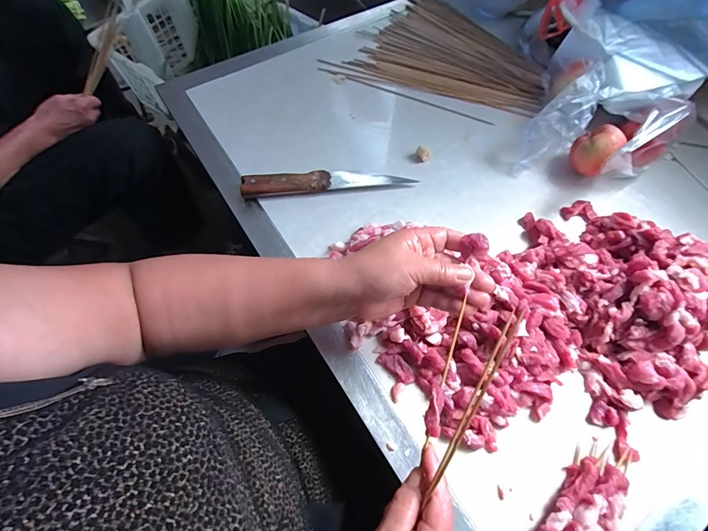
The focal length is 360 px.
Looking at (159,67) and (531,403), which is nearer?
(531,403)

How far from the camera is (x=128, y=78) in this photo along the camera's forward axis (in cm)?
75.4

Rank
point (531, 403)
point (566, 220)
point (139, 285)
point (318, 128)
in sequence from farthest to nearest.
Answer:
point (318, 128) → point (566, 220) → point (531, 403) → point (139, 285)

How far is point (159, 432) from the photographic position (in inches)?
9.33

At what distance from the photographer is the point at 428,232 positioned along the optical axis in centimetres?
34.5

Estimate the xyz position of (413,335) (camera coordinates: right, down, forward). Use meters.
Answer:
(0.068, 0.079, 0.409)

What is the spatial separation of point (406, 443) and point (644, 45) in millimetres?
657

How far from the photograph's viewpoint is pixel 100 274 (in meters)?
0.292

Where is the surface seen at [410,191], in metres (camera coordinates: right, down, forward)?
(0.081, -0.106, 0.513)

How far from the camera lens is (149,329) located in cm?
31.4

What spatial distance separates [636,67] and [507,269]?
384 millimetres

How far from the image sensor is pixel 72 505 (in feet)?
0.616

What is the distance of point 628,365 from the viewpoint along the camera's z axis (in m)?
0.392

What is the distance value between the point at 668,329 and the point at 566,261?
11.7 centimetres

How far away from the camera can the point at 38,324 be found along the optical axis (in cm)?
22.6

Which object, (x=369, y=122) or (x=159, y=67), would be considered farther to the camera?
(x=159, y=67)

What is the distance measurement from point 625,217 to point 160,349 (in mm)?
550

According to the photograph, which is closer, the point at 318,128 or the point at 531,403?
the point at 531,403

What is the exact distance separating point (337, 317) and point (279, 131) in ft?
1.163

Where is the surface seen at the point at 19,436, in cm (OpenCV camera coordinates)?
(-17.2, 8.8, 18.5)

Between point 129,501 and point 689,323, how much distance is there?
515 mm

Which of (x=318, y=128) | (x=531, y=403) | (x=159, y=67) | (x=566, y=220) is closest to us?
(x=531, y=403)

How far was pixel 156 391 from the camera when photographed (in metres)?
0.258
